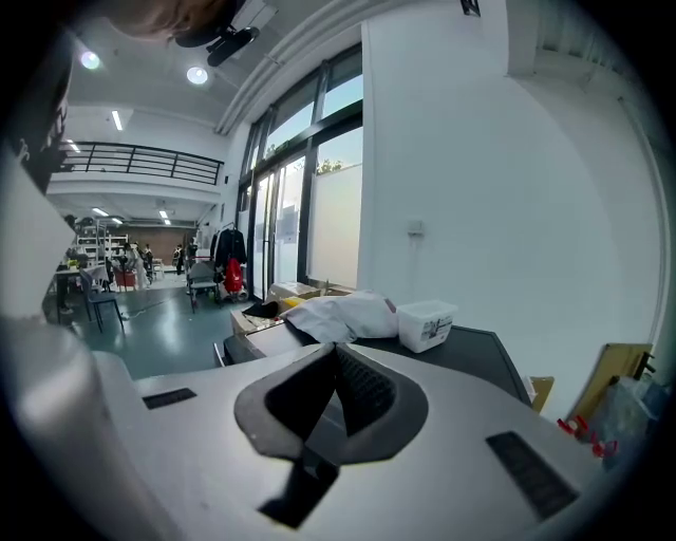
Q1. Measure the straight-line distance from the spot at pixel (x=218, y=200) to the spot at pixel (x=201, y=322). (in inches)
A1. 141.8

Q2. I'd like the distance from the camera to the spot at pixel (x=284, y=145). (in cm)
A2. 202.6

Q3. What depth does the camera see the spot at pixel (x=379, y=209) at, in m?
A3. 0.997

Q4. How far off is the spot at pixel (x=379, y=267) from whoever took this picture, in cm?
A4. 102.0

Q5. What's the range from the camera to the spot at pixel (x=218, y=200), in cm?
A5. 372.7

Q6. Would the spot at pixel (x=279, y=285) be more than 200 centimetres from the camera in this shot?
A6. no

